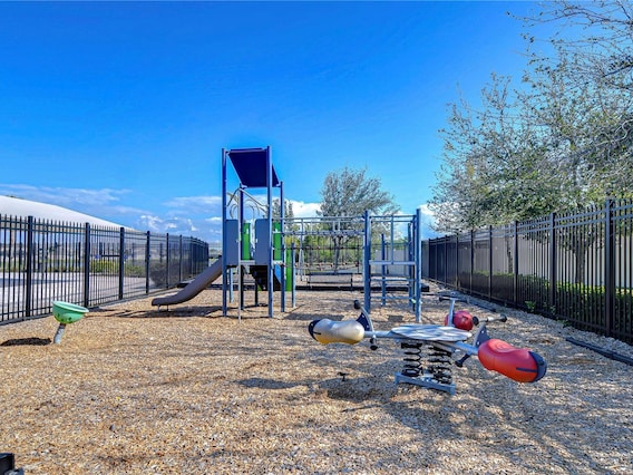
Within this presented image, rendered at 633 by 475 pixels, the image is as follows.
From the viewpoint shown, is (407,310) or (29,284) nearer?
(29,284)

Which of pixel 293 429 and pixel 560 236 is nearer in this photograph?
pixel 293 429

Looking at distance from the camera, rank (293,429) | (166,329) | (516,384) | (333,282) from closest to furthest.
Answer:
1. (293,429)
2. (516,384)
3. (166,329)
4. (333,282)

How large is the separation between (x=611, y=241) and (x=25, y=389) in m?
7.86

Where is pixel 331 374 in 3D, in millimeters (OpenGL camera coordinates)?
(165, -1500, -4553)

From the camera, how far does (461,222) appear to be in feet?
62.6

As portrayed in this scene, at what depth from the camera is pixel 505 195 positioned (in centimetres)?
1148

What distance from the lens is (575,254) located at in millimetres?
7984

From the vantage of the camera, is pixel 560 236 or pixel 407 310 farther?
pixel 407 310

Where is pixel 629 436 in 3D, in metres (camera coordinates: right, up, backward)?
(2.29, -1.46, -3.02)

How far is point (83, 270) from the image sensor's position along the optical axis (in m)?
10.4

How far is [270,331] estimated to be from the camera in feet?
23.7

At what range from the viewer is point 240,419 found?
3.26 metres

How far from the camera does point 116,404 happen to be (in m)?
3.63

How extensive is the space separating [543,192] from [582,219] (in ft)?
12.4

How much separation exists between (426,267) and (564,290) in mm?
14431

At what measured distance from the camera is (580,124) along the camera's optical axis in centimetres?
1000

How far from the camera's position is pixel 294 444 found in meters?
2.85

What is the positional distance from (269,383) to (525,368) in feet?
8.10

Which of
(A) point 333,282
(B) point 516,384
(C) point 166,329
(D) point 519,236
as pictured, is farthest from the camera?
(A) point 333,282

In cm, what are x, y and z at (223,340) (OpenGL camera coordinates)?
(-146, -161, -650)

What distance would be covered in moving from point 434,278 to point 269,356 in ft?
52.1

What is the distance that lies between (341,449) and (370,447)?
0.20 metres
